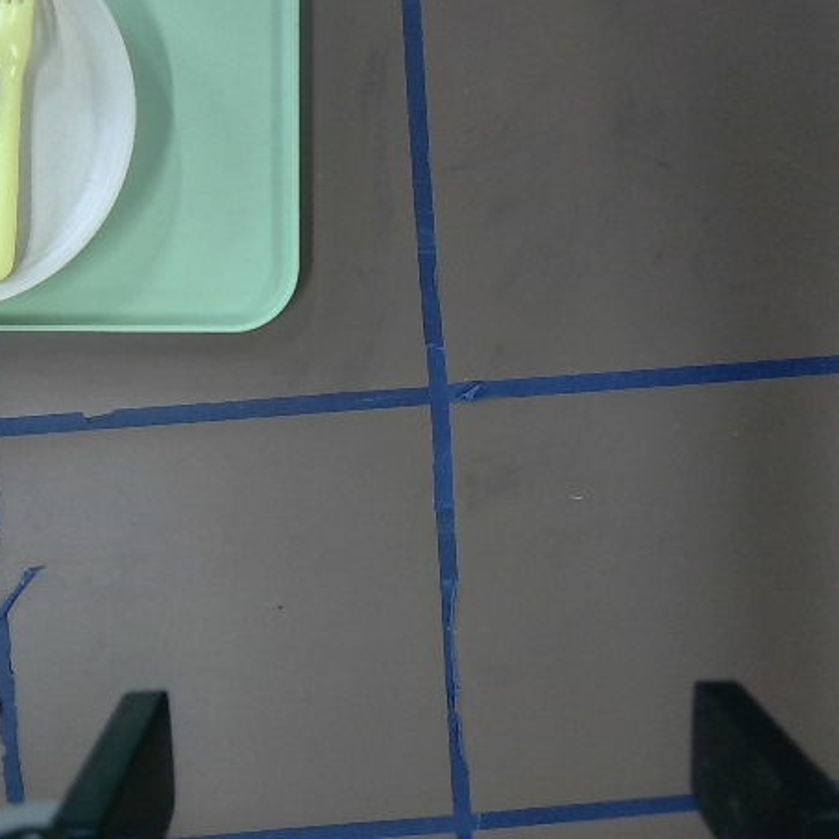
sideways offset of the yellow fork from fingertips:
19.0 cm left
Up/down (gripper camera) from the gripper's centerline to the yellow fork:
up
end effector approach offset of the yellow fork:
29.0 cm
